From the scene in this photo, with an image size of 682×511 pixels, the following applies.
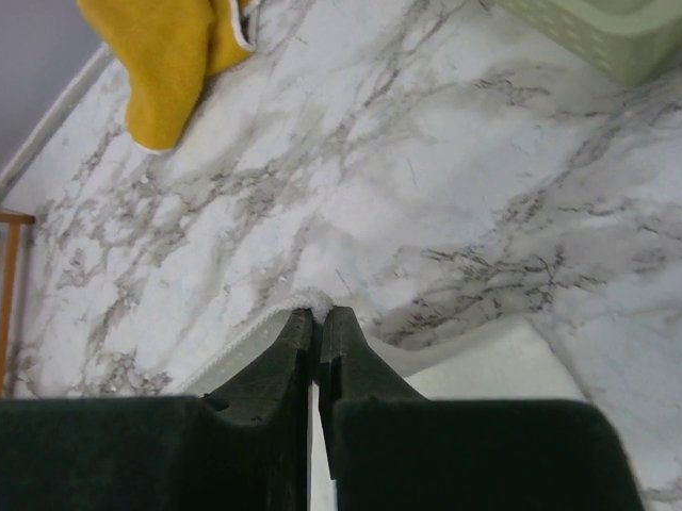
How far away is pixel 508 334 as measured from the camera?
249mm

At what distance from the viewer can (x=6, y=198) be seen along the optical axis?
23.57 inches

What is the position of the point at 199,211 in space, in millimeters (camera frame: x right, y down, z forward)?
(-119, -37, 390)

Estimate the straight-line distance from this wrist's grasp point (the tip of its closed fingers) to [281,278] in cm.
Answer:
19.3

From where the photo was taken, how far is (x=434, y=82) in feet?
0.917

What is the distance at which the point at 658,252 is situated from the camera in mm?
214

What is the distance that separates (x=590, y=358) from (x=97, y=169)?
0.475m

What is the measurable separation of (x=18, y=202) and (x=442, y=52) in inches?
21.85

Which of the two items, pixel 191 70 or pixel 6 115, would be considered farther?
pixel 6 115

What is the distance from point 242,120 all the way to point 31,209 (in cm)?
35.5

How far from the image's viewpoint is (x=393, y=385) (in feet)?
0.271

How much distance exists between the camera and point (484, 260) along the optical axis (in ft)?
0.849

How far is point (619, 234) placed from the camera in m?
0.223

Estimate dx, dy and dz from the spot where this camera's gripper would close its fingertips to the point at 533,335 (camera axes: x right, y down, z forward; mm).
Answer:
(107, 23, 93)

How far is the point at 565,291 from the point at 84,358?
0.461m

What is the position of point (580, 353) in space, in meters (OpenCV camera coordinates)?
(0.121, 0.050, 0.230)

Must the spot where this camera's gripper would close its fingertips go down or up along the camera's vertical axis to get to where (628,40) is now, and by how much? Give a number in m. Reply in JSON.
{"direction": "up", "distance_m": 0.096}

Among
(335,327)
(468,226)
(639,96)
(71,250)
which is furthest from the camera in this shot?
(71,250)

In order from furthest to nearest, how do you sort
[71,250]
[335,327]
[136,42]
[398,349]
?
1. [71,250]
2. [136,42]
3. [398,349]
4. [335,327]

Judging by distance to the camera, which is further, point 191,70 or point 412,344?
point 191,70

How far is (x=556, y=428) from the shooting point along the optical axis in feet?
0.106

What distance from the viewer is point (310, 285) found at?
0.324 metres

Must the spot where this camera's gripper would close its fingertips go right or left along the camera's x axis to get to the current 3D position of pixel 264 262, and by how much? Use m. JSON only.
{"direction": "left", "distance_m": 0.052}

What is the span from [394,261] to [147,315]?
0.838 feet

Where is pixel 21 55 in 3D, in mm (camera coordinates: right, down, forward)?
(-326, -204, 473)

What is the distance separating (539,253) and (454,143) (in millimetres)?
81

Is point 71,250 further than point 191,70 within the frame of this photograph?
Yes
